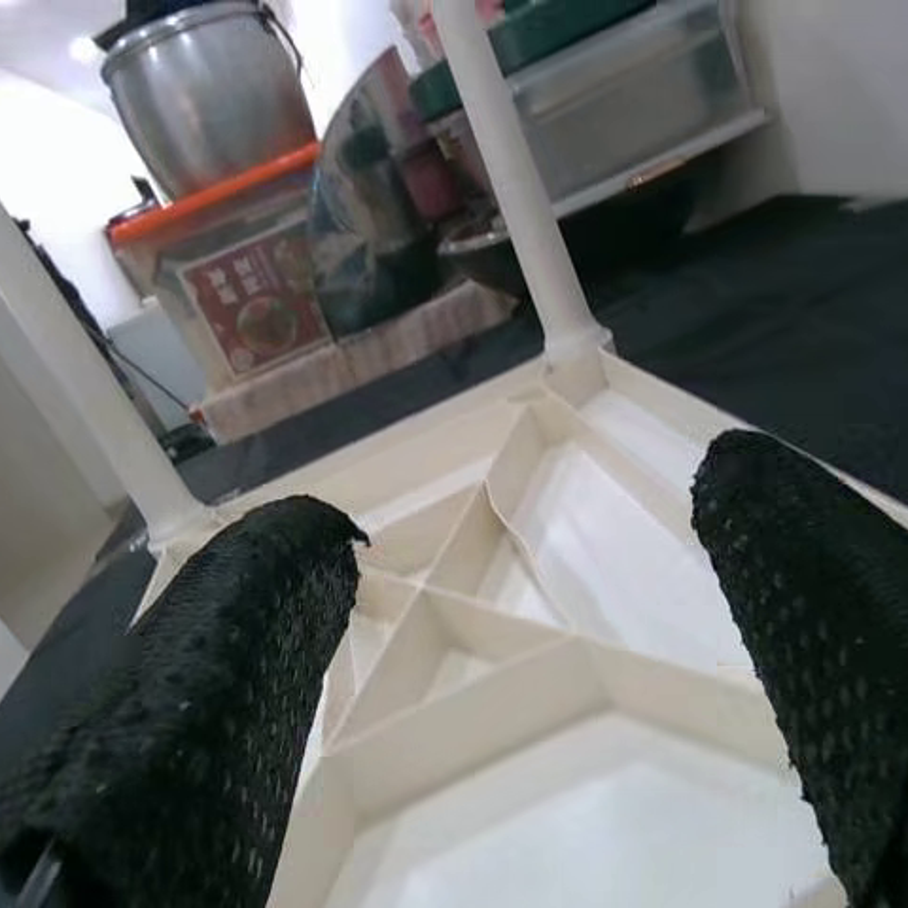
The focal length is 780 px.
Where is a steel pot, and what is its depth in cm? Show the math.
Pixel: (203, 80)
Opposite edges: (126, 127), (292, 57)
Span in pixels = sqrt((292 - 126)**2 + (127 - 57)**2) = 180 px
Real span ~ 27.1 cm
Distance = focal length * real span / span in pixels = 780 * 27.1 / 180 = 117.4 cm
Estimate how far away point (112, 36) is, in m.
1.109
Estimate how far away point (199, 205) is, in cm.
111.5
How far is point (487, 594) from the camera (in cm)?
36.6
